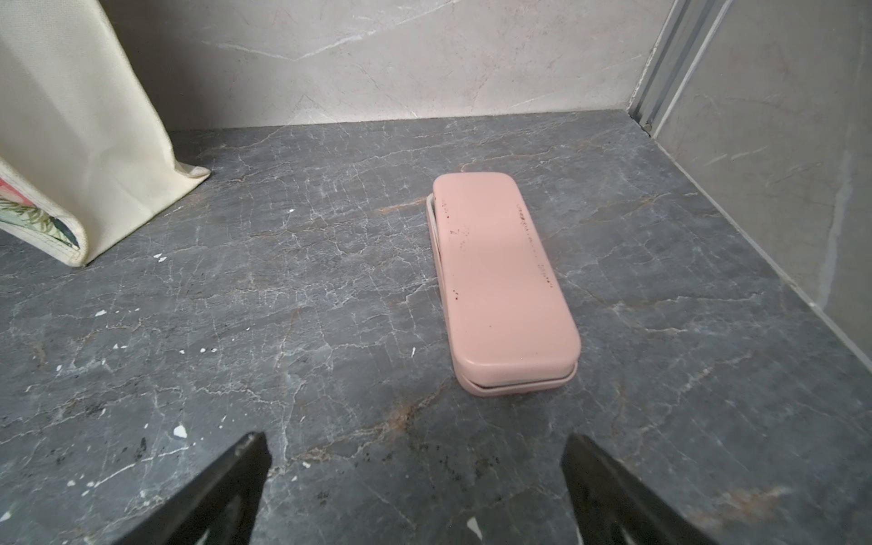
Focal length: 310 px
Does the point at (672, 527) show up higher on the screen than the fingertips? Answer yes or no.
no
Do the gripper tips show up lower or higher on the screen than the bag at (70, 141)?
lower
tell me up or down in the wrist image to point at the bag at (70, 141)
up
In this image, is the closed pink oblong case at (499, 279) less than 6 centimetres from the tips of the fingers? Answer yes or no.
no
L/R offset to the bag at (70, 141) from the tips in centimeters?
left by 27.7 centimetres
